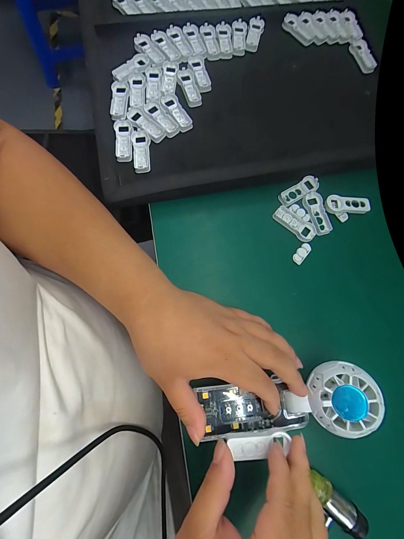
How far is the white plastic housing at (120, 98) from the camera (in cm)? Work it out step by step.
Opposite edges: (120, 81), (118, 119)
Real size ≈ 4.9 cm
Apparent size = √((120 − 118)² + (119 − 81)²) = 38 px
Focal length ≈ 260 px
Distance = focal length × real size ÷ apparent size = 260 × 4.9 ÷ 38 = 33.5 cm
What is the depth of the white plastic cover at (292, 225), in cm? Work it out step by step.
Opposite edges: (277, 208), (313, 238)
Real size ≈ 5.8 cm
Apparent size = √((313 − 277)² + (238 − 208)²) = 47 px
Distance = focal length × real size ÷ apparent size = 260 × 5.8 ÷ 47 = 32.1 cm
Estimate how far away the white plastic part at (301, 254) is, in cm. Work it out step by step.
Opposite edges: (308, 243), (294, 263)
Real size ≈ 3.0 cm
Apparent size = √((308 − 294)² + (263 − 243)²) = 24 px
Distance = focal length × real size ÷ apparent size = 260 × 3.0 ÷ 24 = 32.5 cm
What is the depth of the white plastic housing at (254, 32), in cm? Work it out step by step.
Opposite edges: (258, 15), (251, 52)
Real size ≈ 5.6 cm
Apparent size = √((258 − 251)² + (52 − 15)²) = 38 px
Distance = focal length × real size ÷ apparent size = 260 × 5.6 ÷ 38 = 38.3 cm
